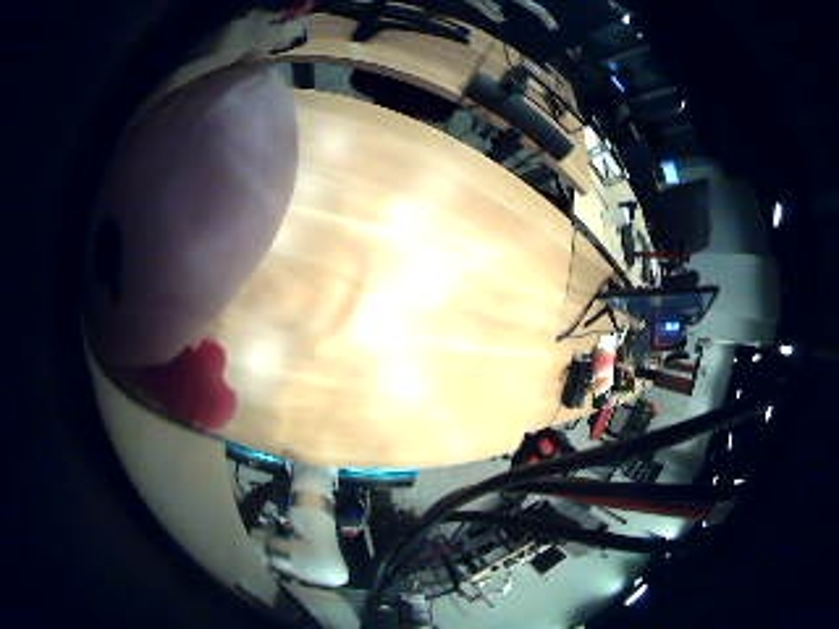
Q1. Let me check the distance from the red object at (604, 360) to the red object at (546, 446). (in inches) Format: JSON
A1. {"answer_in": 28.0}

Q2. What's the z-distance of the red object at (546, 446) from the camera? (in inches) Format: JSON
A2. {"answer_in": 33.9}

